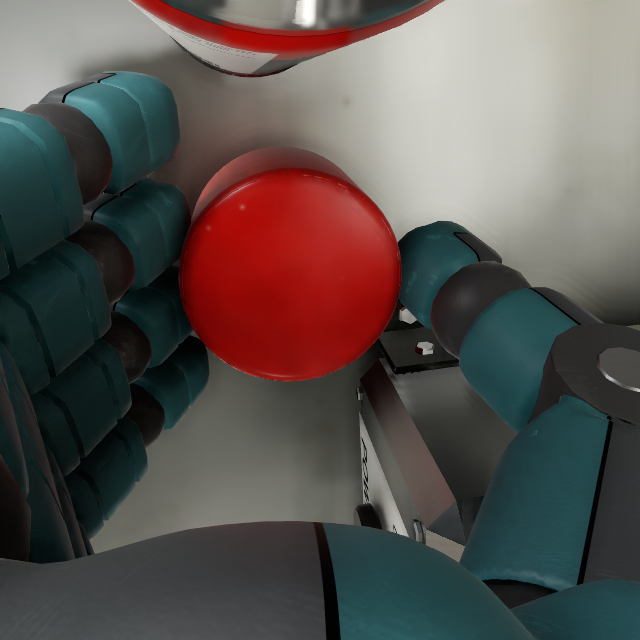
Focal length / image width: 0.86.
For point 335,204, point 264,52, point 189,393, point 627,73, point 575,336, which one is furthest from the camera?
point 627,73

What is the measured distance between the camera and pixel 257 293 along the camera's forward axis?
6.10 inches

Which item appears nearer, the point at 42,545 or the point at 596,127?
the point at 42,545

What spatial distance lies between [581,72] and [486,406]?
0.130 meters

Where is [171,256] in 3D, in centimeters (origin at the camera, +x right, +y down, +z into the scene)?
(-4.1, -1.8, 15.5)

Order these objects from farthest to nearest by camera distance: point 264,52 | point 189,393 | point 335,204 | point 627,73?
point 627,73 > point 189,393 > point 335,204 > point 264,52

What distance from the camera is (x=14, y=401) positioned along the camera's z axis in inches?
3.52

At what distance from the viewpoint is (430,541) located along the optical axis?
0.146 meters

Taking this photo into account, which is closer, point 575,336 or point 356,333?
point 575,336

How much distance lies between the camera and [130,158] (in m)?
0.129

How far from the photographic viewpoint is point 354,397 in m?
0.247

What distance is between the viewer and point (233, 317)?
0.157 meters

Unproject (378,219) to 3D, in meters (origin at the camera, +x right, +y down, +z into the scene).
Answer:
(0.016, -0.027, 0.152)

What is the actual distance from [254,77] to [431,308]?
103 mm

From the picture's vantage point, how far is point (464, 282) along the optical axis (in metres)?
0.145

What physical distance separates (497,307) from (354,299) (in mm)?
41

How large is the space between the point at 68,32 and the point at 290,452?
0.599ft

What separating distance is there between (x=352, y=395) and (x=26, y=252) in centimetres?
16.3

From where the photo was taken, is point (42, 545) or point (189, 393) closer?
point (42, 545)

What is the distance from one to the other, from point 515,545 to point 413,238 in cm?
9.8

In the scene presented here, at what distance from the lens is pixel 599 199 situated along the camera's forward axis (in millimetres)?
227

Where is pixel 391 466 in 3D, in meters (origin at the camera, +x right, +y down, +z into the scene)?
(0.023, 0.047, 0.180)

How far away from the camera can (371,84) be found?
19.8 cm
